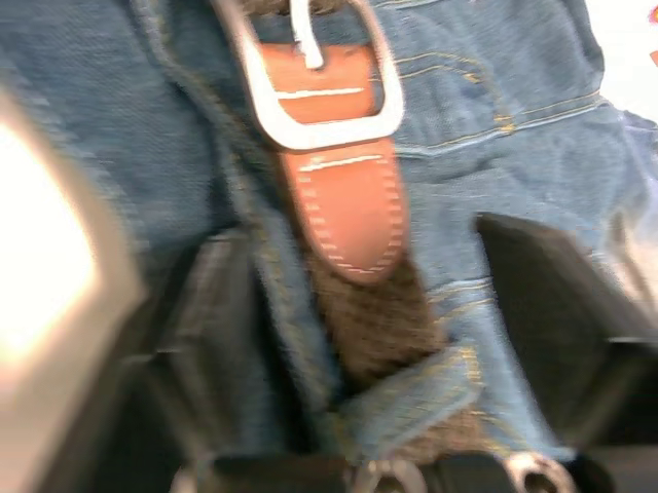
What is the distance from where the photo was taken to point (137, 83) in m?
0.089

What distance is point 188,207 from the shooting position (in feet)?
0.304

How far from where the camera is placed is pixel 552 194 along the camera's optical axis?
7.96 inches

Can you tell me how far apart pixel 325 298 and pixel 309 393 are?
22 millimetres

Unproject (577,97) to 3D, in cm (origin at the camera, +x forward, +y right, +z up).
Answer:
(23.2, 14.4, 8.4)

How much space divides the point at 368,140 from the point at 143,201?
2.17 inches

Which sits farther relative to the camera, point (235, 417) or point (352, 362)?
point (352, 362)

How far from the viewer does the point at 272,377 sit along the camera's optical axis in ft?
0.314

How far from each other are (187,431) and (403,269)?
0.062 metres

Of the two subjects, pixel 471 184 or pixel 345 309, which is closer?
pixel 345 309

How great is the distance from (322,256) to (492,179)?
0.106 m

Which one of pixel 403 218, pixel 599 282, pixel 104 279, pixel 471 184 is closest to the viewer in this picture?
pixel 599 282

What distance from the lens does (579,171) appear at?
0.224 m

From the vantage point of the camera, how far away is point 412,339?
10.0 centimetres

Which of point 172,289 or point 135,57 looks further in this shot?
point 135,57

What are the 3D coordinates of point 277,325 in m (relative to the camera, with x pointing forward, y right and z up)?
(0.093, -0.012, -0.019)

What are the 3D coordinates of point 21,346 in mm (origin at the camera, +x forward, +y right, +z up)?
(75, -58, -20)

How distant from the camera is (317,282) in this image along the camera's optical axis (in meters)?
0.095

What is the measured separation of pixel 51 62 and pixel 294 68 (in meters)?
0.050

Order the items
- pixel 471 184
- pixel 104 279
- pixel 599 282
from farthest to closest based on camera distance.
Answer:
pixel 471 184 > pixel 104 279 > pixel 599 282

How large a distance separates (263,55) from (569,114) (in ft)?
0.676

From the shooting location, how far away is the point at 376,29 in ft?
0.366

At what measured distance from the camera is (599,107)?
244mm
